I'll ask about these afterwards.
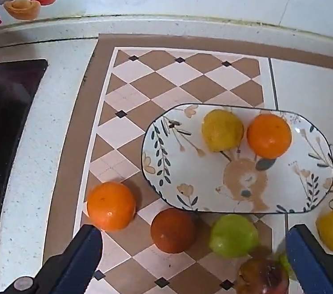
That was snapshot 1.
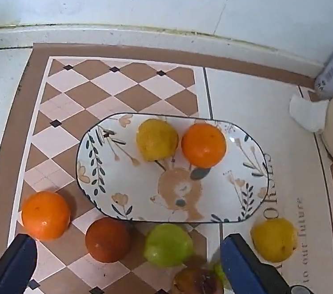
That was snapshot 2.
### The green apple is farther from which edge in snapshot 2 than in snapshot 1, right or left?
right

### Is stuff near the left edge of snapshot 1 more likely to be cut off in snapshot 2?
yes

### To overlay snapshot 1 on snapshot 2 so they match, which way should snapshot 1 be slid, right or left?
left

